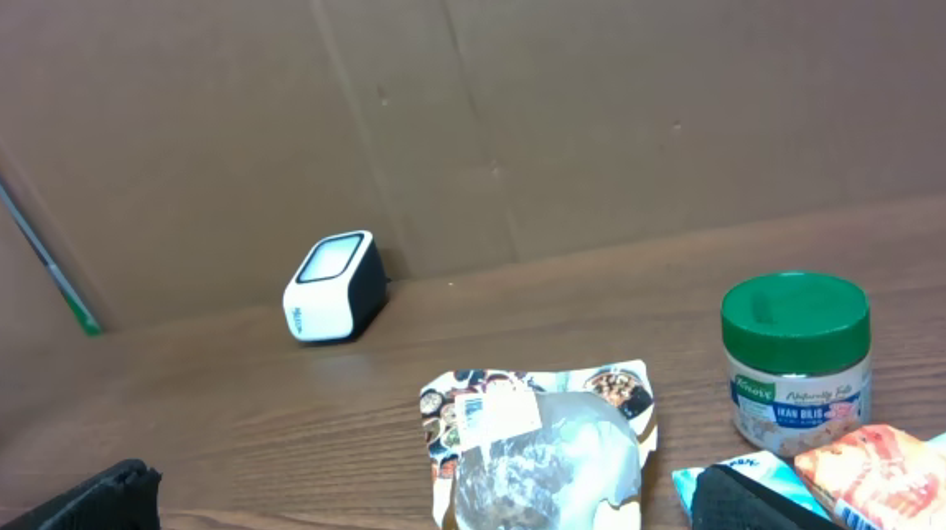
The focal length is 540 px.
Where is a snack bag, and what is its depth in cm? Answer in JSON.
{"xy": [536, 451], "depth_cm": 29.0}
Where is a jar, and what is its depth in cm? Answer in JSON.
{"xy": [796, 328], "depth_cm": 25.9}
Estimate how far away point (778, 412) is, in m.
0.277
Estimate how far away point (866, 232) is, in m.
0.463
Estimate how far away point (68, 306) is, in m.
1.024
